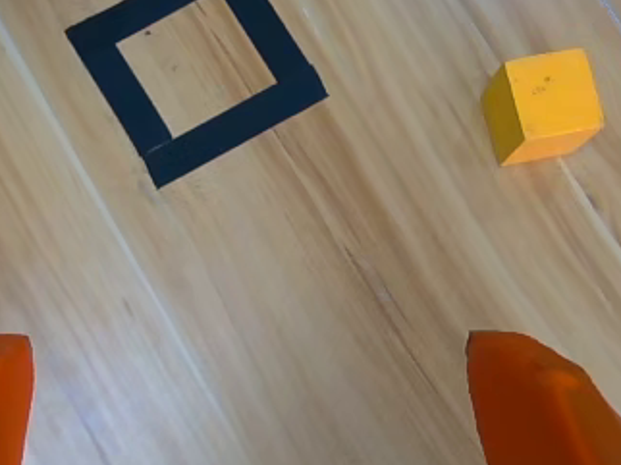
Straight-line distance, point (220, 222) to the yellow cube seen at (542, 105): 16.3 cm.
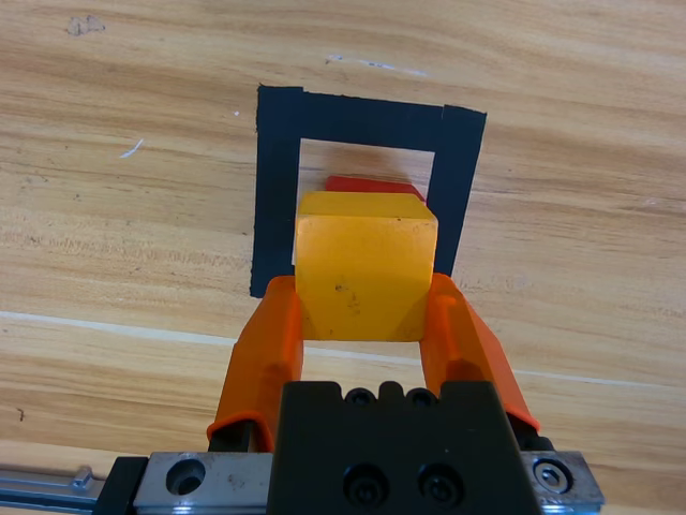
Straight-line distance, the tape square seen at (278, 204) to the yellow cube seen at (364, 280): 9.4 cm.
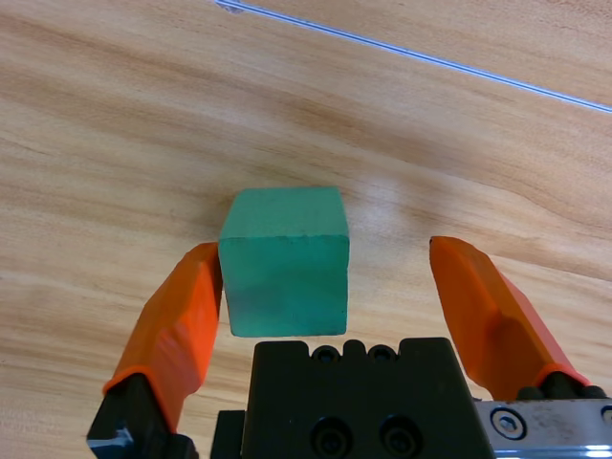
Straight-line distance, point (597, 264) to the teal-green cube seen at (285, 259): 14.6 cm.
